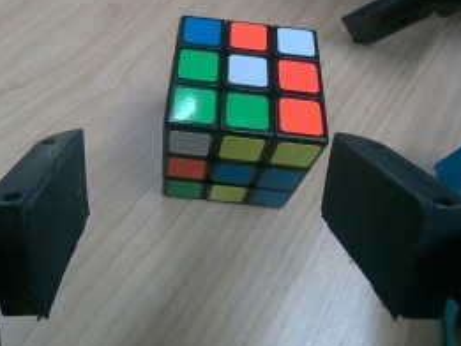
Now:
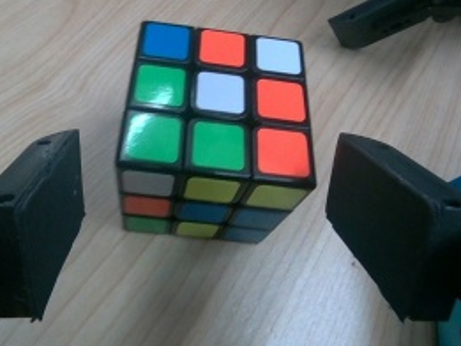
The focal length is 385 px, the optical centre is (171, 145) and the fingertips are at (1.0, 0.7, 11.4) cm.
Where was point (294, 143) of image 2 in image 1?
[309, 109]
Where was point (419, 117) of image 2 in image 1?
[427, 103]
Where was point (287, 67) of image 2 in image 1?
[303, 51]
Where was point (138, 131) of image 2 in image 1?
[182, 100]
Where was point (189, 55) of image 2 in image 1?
[221, 42]
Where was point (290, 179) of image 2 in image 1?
[307, 137]
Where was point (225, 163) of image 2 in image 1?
[253, 124]
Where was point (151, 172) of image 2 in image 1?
[192, 131]
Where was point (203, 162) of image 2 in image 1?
[235, 123]
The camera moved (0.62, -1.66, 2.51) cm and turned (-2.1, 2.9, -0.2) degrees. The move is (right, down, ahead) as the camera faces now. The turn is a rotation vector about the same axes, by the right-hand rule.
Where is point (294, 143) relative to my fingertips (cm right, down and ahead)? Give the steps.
In image 1: (309, 109)
Lens distortion: small
Corrected for the turn = (309, 109) rotated by (2.1, -2.9, 0.2) degrees = (288, 96)
Parallax in y = 96 - 143 = -47 px
Pixels from centre = 96 - 145 = -49 px
Depth = (focal length · move down - pixels from centre · move ahead) / parallax = (385 · (-1.66) - (-49) · 2.51) / (-47) = (-639.1 - (-122.99)) / (-47) = -516.11 / (-47) = 11.0 cm
Right of the camera = (x - centre x) · depth / focal length = (294 - 171) · 11.0 / 385 = 3.5 cm
Down from the camera = (y - centre y) · depth / focal length = (143 - 145) · 11.0 / 385 = -0.1 cm
Offset = (right, down, depth) - fingertips = (3.5, -0.1, 11.0) - (1.0, 0.7, 11.4) = (2.5, -0.8, -0.4) cm
Between the fingers? maybe
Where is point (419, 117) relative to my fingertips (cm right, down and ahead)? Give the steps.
In image 1: (427, 103)
Lens distortion: small
Corrected for the turn = (427, 103) rotated by (2.1, -2.9, 0.2) degrees = (401, 91)
Parallax in y = 91 - 117 = -26 px
Pixels from centre = 91 - 145 = -54 px
Depth = (focal length · move down - pixels from centre · move ahead) / parallax = (385 · (-1.66) - (-54) · 2.51) / (-26) = (-639.1 - (-135.54)) / (-26) = -503.56 / (-26) = 19.4 cm
Right of the camera ≈ 12.7 cm
Down from the camera ≈ -1.4 cm
Offset = (right, down, depth) - fingertips = (12.7, -1.4, 19.4) - (1.0, 0.7, 11.4) = (11.7, -2.1, 8.0) cm
Between the fingers? no
